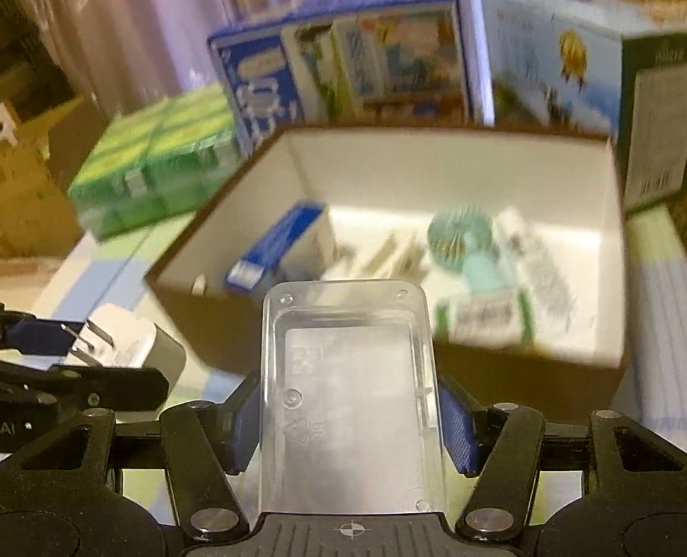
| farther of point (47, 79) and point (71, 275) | Point (47, 79) |
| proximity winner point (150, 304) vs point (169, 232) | Point (150, 304) |
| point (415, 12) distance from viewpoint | 39.7 centimeters |
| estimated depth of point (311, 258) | 44.2 centimeters |
